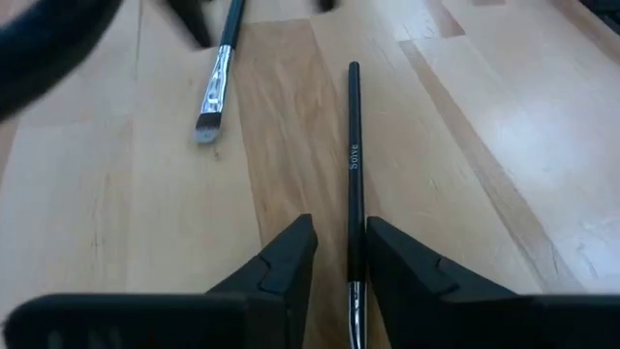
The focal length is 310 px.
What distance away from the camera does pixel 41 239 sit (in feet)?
0.327

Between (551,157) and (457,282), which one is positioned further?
(551,157)

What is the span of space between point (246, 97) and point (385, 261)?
87 mm

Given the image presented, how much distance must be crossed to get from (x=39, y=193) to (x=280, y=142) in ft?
0.278

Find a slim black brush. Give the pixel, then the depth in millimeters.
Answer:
(354, 166), 111 millimeters

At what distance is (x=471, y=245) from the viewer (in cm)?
10.3

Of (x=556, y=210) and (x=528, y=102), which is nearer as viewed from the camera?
(x=556, y=210)

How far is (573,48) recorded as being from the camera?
0.488 feet

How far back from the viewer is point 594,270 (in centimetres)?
10.3

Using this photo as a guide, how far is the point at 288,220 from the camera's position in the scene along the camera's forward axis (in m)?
0.103

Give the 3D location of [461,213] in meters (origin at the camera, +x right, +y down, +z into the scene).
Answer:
(0.051, 0.012, 0.107)

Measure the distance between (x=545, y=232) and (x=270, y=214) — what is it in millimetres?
94

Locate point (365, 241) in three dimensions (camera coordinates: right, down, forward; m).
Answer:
(0.017, 0.021, 0.102)

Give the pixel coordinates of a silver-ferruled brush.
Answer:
(215, 82)

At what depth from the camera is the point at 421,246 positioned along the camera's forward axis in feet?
0.265

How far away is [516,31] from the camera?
154mm

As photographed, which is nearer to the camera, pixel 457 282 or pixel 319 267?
pixel 457 282

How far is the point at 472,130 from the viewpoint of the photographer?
124 mm

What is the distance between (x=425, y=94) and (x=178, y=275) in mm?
117
